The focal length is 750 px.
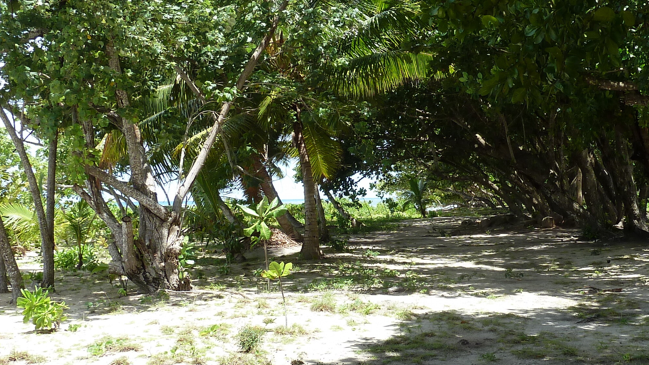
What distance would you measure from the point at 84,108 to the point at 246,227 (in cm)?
613

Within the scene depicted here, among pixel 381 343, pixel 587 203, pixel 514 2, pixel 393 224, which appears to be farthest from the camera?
pixel 393 224

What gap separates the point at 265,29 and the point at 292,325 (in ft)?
16.2

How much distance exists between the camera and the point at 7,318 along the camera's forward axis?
10.1 meters

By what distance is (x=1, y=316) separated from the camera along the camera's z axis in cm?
1038

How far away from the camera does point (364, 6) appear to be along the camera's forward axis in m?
13.2

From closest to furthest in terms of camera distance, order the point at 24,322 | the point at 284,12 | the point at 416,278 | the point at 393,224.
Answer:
the point at 24,322, the point at 284,12, the point at 416,278, the point at 393,224

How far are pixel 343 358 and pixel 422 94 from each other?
13782mm

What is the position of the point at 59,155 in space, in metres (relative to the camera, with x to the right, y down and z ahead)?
(-4.51, -0.45, 13.81)

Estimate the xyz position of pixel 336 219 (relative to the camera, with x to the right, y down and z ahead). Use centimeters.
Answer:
(52, 151, 3067)

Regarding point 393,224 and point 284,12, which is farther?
point 393,224

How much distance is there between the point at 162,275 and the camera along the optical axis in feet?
40.4

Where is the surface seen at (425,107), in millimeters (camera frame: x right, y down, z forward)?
(2801, -2044, 20539)

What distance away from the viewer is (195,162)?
12.9m

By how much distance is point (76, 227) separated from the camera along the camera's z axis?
17187mm

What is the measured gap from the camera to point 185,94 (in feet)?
45.2

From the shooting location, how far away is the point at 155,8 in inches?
427

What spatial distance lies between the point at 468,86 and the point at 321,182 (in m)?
11.2

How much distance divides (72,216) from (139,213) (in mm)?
4748

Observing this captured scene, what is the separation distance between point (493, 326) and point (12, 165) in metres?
14.6

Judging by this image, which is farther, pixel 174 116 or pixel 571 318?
pixel 174 116

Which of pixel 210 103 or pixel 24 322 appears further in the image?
pixel 210 103

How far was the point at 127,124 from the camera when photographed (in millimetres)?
12092
